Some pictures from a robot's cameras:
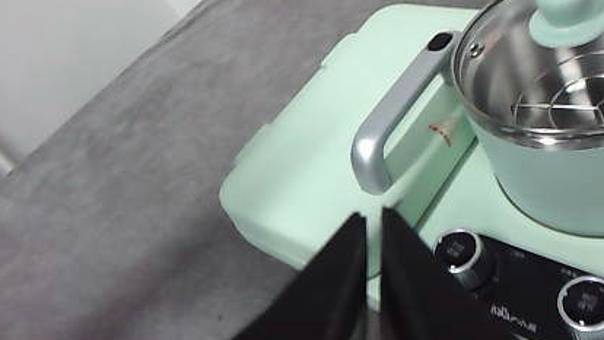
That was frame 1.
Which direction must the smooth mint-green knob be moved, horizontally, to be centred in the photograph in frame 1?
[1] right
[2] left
2
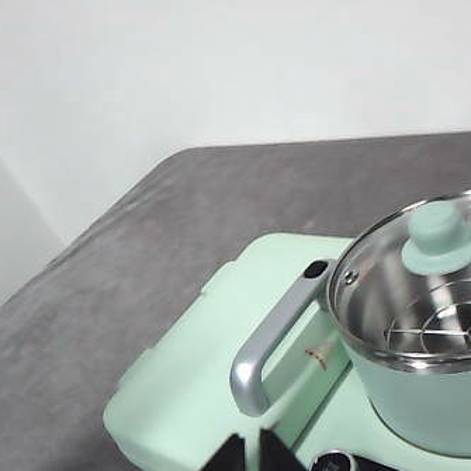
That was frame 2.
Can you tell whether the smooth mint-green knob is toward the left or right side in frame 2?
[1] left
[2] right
2
